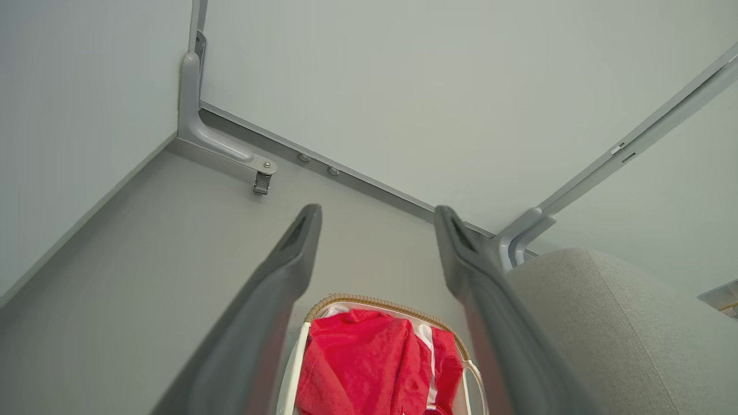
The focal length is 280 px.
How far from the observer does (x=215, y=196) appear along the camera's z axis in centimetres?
61.2

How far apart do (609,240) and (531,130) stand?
56.2cm

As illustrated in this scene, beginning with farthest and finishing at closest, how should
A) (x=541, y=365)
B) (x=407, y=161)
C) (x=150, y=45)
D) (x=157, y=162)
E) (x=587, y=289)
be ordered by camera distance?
(x=407, y=161)
(x=157, y=162)
(x=587, y=289)
(x=150, y=45)
(x=541, y=365)

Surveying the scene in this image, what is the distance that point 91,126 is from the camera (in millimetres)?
336

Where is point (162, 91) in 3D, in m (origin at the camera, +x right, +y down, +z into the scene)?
(-0.343, -0.176, 0.455)

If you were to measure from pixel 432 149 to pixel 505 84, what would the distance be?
0.696 feet

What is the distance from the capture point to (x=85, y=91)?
30.2 cm

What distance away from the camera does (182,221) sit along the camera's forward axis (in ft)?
1.772

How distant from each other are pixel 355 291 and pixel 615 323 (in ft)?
1.565

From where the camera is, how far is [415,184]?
79.4 centimetres

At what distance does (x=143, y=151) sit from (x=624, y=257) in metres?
1.410

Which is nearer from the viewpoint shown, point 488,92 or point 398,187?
point 488,92

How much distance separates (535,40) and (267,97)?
1.869ft

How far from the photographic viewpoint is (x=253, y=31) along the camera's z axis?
0.554 metres

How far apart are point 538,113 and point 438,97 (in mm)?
236

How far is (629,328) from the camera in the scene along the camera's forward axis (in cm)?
45.1

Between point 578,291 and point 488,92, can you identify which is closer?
point 578,291

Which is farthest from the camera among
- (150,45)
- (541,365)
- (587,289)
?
(587,289)

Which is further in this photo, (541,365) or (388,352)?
(388,352)

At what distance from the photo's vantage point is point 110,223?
47.8 centimetres

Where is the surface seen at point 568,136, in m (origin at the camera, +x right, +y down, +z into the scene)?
(0.480, -0.148, 0.672)

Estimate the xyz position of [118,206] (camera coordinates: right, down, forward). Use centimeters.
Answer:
(-46.2, 1.6, 50.2)

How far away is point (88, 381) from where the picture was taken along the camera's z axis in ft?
1.129
